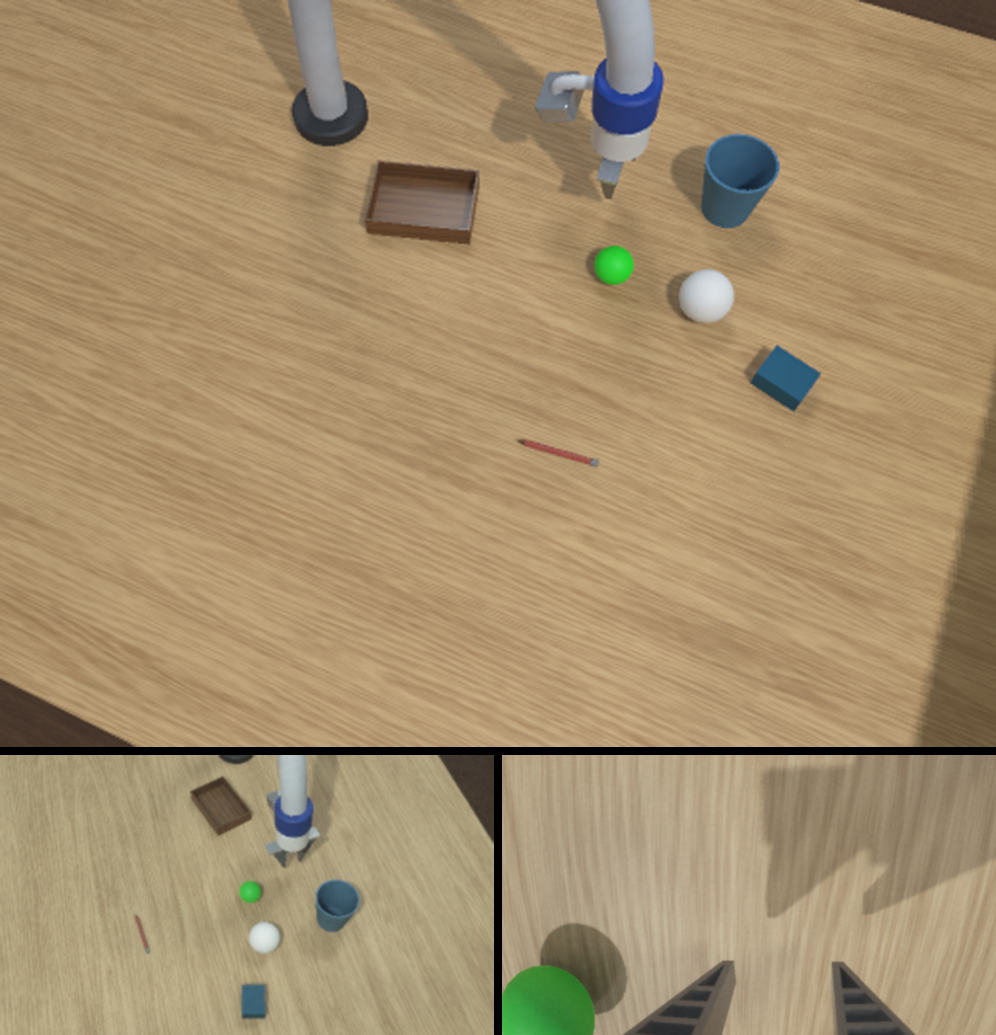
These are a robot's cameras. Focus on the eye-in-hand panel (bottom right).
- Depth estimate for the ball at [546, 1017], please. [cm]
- I'd estimate 12.6 cm.
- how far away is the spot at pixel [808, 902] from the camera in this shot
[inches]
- Approximately 5.3 in.
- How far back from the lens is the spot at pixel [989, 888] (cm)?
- Depth: 12.5 cm.
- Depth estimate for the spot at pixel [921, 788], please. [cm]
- Depth: 11.6 cm.
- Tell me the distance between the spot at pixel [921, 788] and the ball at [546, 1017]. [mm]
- They're about 155 mm apart.
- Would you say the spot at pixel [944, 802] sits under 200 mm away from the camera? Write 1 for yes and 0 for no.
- 1
